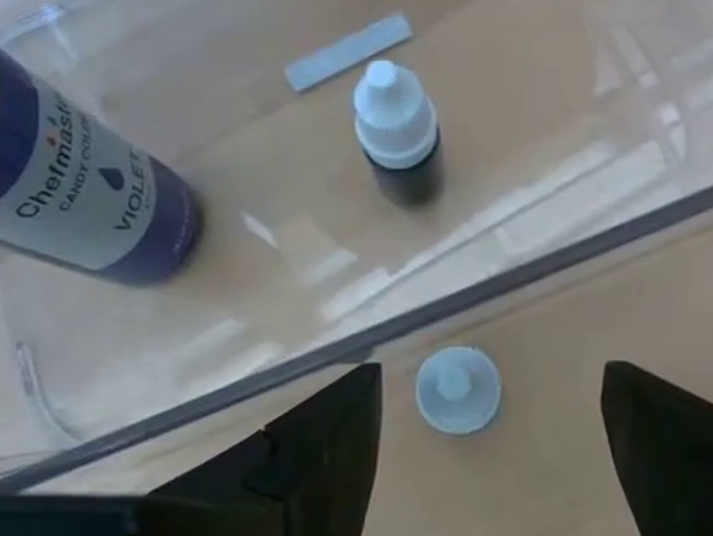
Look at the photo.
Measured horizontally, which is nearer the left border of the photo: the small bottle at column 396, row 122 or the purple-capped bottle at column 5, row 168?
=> the purple-capped bottle
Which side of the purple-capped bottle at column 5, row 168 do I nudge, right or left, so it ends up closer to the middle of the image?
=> left
